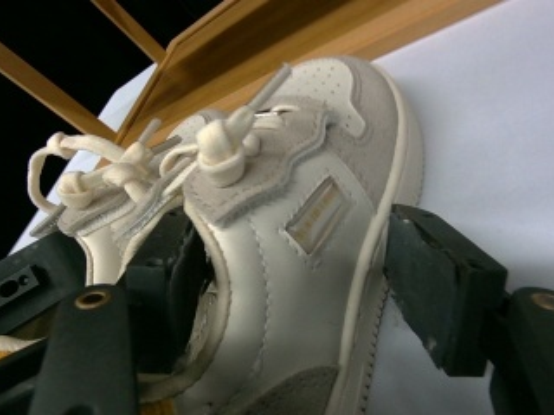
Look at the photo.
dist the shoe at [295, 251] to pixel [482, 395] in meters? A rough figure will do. 0.05
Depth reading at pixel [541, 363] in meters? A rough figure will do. 0.05
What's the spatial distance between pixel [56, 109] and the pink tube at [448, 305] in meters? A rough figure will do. not in view
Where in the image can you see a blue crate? no blue crate visible
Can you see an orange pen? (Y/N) N
